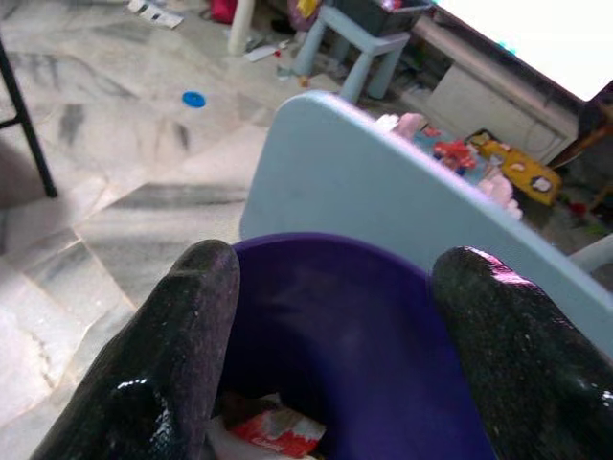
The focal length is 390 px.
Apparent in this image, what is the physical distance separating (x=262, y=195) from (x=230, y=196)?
0.694 meters

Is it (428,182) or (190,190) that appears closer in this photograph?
(428,182)

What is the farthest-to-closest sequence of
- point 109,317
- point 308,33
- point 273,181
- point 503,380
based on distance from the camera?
point 308,33 → point 109,317 → point 273,181 → point 503,380

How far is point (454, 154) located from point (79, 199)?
1.058 meters

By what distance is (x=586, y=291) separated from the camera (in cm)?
28.5

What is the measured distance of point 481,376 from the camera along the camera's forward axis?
7.6 centimetres

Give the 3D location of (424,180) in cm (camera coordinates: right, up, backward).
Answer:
(9.1, 4.0, -30.9)

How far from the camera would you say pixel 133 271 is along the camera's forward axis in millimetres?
849

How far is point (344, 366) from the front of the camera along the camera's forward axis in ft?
1.276

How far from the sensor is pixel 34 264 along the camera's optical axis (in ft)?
2.594

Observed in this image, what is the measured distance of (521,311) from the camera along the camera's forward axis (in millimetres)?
69

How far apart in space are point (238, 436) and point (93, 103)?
104.9cm

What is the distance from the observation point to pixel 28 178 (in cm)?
88.9

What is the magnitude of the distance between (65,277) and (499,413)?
905 millimetres

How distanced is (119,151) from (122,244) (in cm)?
29.4

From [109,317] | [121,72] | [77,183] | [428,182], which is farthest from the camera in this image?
[121,72]

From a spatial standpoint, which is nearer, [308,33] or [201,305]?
[201,305]

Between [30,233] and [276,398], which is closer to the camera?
[276,398]

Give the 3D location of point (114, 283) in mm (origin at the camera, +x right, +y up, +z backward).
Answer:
(-415, -110, -822)

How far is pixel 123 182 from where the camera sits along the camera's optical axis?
0.971m

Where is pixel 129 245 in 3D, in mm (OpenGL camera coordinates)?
(-409, -33, -879)

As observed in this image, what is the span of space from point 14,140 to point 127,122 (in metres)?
0.270

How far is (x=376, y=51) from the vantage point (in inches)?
54.04
